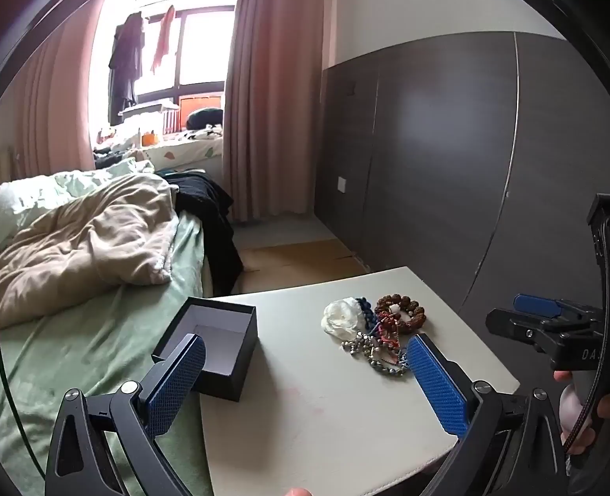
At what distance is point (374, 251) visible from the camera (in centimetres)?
121.5

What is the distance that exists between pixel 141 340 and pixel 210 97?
7.873 ft

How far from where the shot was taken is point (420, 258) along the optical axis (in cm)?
89.9

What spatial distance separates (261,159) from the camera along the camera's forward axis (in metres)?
1.553

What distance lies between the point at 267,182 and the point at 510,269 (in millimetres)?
1518

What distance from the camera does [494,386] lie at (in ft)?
0.767

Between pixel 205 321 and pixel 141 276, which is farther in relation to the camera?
pixel 141 276

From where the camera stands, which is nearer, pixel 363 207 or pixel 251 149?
pixel 363 207

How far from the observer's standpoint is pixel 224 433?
0.197 meters

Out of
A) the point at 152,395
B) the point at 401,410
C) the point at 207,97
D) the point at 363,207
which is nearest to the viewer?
the point at 152,395

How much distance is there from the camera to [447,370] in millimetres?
71

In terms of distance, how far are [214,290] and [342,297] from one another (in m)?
0.765

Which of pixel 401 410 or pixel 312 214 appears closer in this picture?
pixel 401 410

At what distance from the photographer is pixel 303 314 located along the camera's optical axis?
0.382 meters

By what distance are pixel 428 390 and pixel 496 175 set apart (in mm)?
740

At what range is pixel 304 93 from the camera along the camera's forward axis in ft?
4.551

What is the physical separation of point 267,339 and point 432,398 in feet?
0.949

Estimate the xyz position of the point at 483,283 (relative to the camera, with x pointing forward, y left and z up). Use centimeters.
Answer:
(61.7, -57.1, -10.3)

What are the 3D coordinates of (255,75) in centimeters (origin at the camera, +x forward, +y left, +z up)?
(123.6, 31.3, 111.1)

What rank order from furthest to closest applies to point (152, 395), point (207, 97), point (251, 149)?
point (207, 97)
point (251, 149)
point (152, 395)

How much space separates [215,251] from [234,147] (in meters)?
0.836

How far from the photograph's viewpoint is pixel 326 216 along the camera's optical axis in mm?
1737

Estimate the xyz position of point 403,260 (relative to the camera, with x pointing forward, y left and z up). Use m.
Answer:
(1.005, -0.435, -0.051)
